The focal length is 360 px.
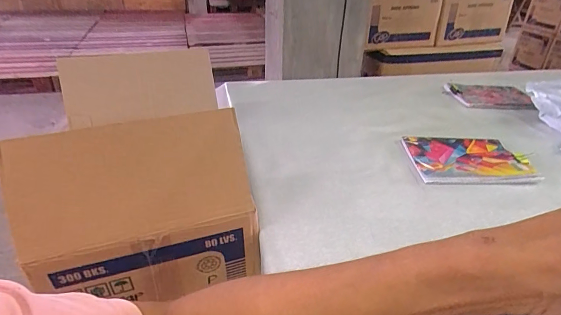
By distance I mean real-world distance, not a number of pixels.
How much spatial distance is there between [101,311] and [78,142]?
239mm

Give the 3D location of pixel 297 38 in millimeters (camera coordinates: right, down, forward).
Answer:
(48, -332, 1013)

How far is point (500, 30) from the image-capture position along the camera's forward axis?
1.11 m

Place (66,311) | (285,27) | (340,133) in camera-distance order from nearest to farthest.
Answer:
(66,311) → (340,133) → (285,27)

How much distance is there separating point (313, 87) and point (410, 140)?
0.32 meters

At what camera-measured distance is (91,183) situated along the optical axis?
16.79 inches

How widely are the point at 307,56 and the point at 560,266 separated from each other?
0.96m

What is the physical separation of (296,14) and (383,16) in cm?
26.0

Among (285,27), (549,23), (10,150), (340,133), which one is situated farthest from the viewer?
(549,23)

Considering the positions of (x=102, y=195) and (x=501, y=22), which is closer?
(x=102, y=195)

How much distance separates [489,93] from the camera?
0.89 metres

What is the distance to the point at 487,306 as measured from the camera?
0.559 feet

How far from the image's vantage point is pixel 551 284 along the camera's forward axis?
0.15 meters

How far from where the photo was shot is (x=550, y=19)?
1.82 meters

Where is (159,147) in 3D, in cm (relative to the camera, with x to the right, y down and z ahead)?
(-14.6, -1.2, 44.0)

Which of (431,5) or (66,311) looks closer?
(66,311)

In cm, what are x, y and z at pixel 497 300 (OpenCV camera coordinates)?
(9.9, 6.5, 16.5)

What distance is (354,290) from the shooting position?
195 mm

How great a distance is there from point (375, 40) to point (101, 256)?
3.118 feet

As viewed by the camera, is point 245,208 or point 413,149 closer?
point 245,208

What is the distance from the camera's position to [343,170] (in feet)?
2.10

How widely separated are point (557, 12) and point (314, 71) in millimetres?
1531

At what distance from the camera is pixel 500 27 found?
112.1cm
